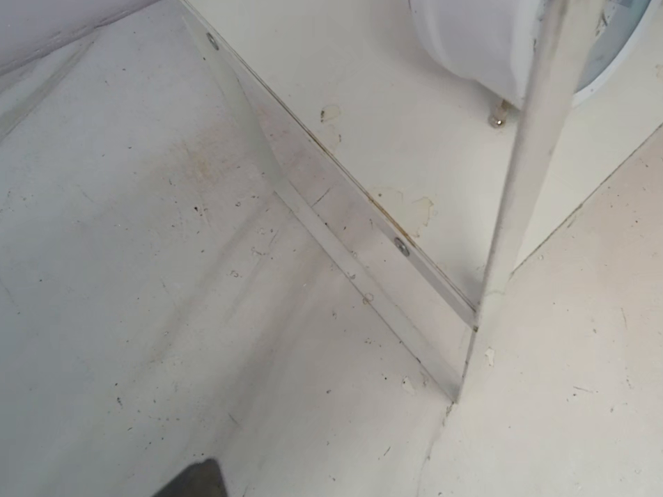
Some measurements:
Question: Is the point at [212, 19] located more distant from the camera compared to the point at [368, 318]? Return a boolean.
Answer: false

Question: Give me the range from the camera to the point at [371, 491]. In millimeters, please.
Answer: 280mm

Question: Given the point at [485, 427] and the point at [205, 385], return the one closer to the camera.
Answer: the point at [485, 427]

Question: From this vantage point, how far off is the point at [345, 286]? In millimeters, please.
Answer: 336mm

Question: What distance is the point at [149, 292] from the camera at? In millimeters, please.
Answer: 367mm

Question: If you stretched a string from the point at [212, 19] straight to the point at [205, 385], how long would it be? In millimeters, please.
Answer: 207mm

